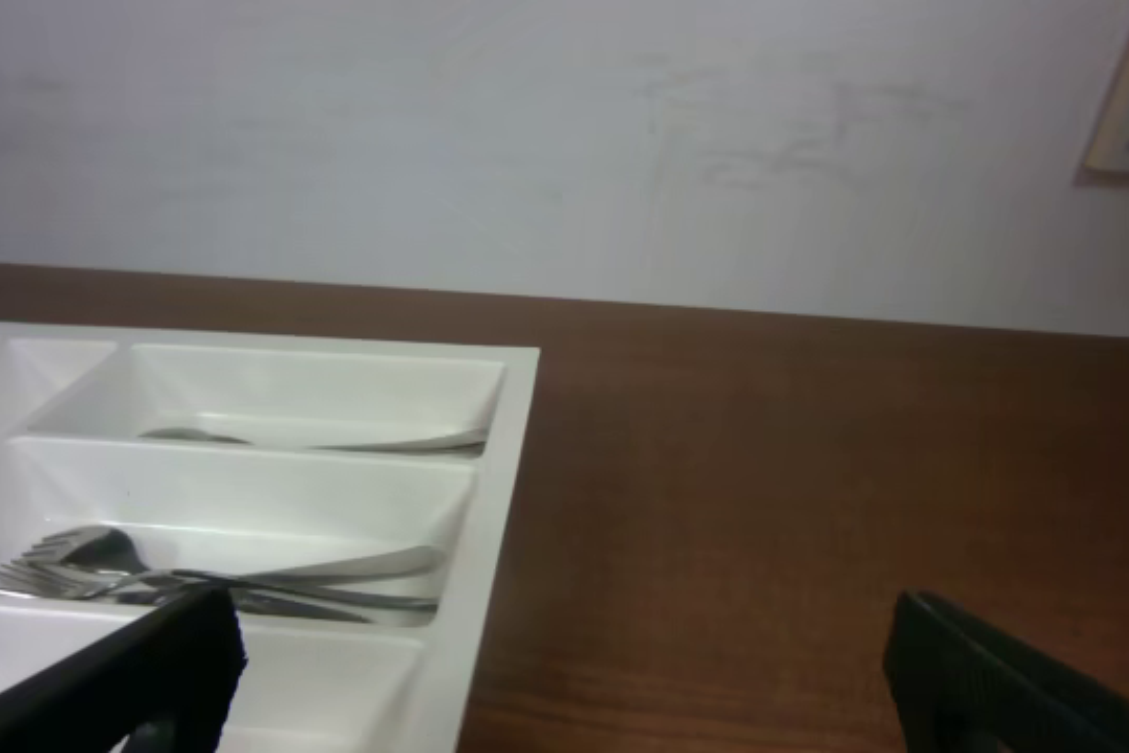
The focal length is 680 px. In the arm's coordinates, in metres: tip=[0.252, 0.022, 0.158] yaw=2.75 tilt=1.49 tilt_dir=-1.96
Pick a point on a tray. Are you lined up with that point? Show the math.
Tray: at (337, 699)
Going straight down, the gripper lands: below the image
Error right in the image ≈ -0.079 m
Error up in the image ≈ 0.094 m
Image right, in the arm's axes = (cos(yaw), sin(yaw)) = (cos(2.75), sin(2.75)) = (-0.924, 0.382)
Image up, in the arm's axes = (-sin(yaw), cos(yaw)) = (-0.382, -0.924)
Move = error right × image right + error up × image up = -0.079 × (-0.924, 0.382) + 0.094 × (-0.382, -0.924) = (0.037, -0.117) m
New position = tip + move = (0.252, 0.022) + (0.037, -0.117) = (0.289, -0.095) m
Distance to move = √(0.037² + (-0.117)²) = 0.123 m
Lined up (within 0.02 m)? 0.123 ≥ 0.02, so no
